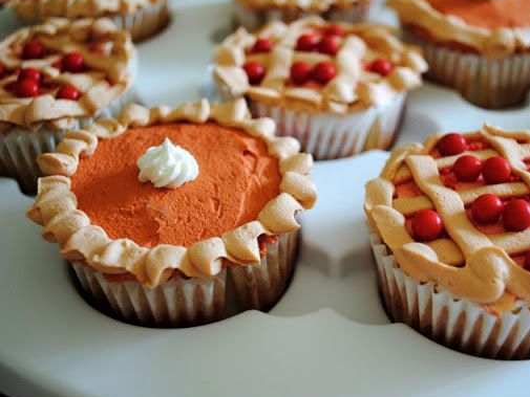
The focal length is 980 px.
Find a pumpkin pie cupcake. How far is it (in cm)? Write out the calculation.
Position in the image: (176, 211)
Endpoints: (29, 211), (309, 206)
Span in pixels = sqrt((309 - 29)^2 + (211 - 206)^2) = 280 px
Real span: about 7.3 cm
Depth = focal length * real span / span in pixels = 980 * 7.3 / 280 = 25.6 cm
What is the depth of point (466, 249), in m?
0.240
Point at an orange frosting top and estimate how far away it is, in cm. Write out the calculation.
Position in the image: (185, 204)
Endpoints: (76, 194), (279, 175)
Span in pixels = sqrt((279 - 76)^2 + (194 - 175)^2) = 204 px
Real span: about 5.5 cm
Depth = focal length * real span / span in pixels = 980 * 5.5 / 204 = 26.4 cm
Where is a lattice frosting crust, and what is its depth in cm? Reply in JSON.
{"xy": [494, 252], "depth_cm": 23.6}
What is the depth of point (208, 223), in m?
0.253
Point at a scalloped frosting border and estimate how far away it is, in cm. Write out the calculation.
Position in the image: (166, 256)
Endpoints: (27, 214), (313, 184)
Span in pixels = sqrt((313 - 27)^2 + (214 - 184)^2) = 288 px
Real span: about 7.4 cm
Depth = focal length * real span / span in pixels = 980 * 7.4 / 288 = 25.2 cm
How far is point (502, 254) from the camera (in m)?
0.236
